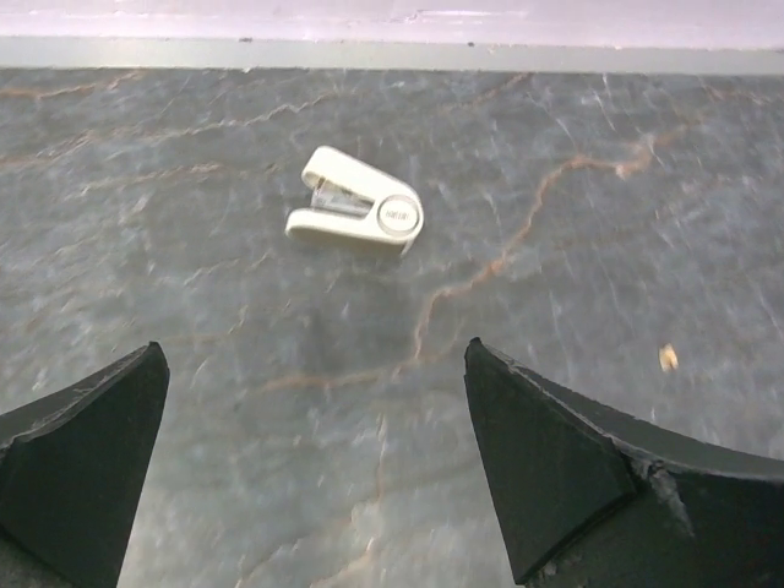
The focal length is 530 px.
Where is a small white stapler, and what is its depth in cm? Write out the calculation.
Position in the image: (366, 211)
Edge pixels: (312, 192), (421, 226)
Size in pixels = √((421 - 312)² + (226 - 192)²) = 114 px
Actual size ≈ 6.0 cm
Distance = focal length · actual size / size in pixels = 530 · 6.0 / 114 = 27.9 cm
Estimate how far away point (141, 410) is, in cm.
12.8
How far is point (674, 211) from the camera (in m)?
0.293
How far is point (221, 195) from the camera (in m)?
0.287
